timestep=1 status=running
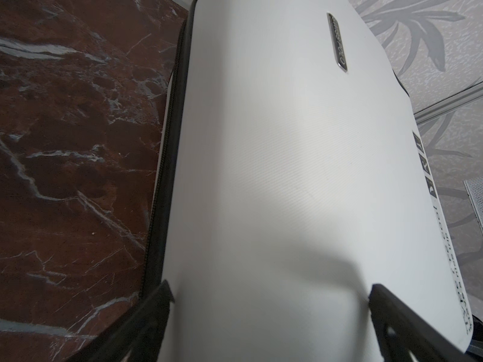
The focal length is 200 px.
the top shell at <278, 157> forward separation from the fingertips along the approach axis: 3 cm
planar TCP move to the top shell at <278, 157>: 1 cm to the right; 5 cm up
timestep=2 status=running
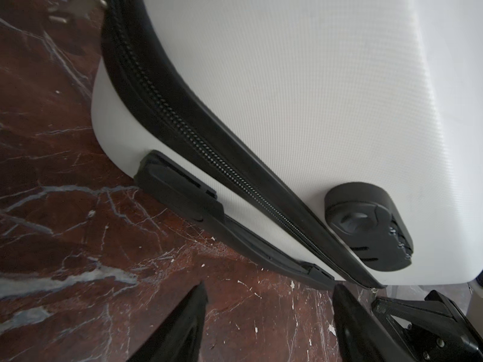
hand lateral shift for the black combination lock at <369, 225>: 5 cm to the right
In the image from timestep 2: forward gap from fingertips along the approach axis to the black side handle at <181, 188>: 3 cm
